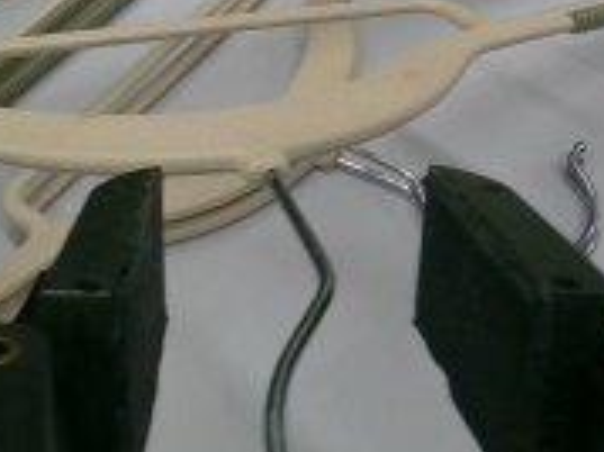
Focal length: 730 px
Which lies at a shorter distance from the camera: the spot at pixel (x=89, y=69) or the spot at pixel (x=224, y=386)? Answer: the spot at pixel (x=224, y=386)
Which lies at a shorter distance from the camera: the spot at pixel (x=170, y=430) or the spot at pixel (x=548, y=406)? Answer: the spot at pixel (x=548, y=406)
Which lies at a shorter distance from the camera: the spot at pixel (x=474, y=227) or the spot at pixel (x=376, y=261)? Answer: the spot at pixel (x=474, y=227)
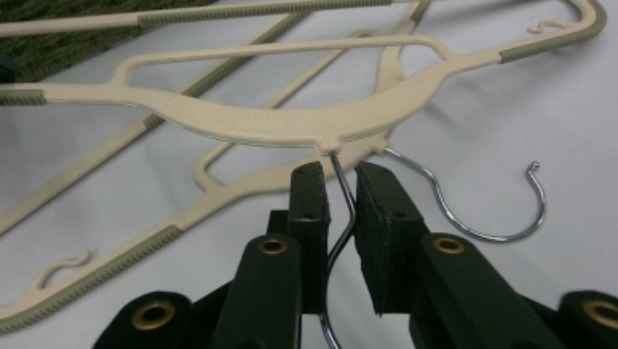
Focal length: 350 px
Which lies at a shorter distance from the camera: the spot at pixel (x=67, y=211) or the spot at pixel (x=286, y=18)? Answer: the spot at pixel (x=67, y=211)
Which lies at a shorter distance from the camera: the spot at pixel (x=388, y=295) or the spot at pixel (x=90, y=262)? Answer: the spot at pixel (x=388, y=295)
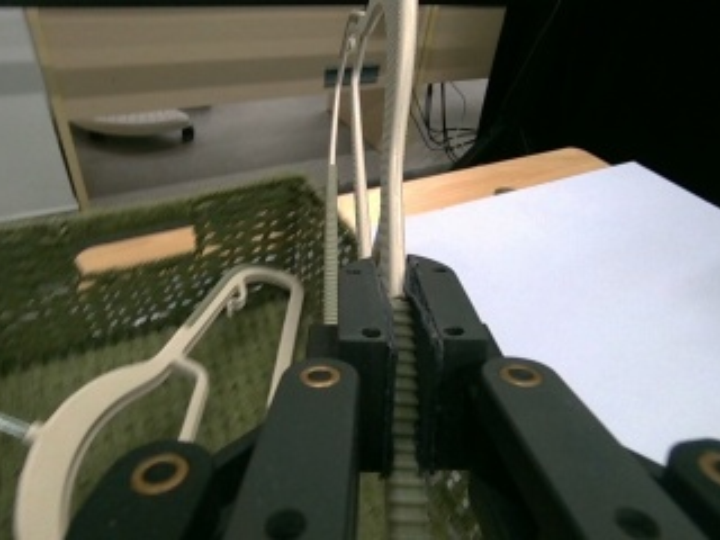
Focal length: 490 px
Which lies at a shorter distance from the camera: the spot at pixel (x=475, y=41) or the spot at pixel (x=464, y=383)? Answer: the spot at pixel (x=464, y=383)
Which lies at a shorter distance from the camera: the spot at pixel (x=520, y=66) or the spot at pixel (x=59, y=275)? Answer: the spot at pixel (x=59, y=275)
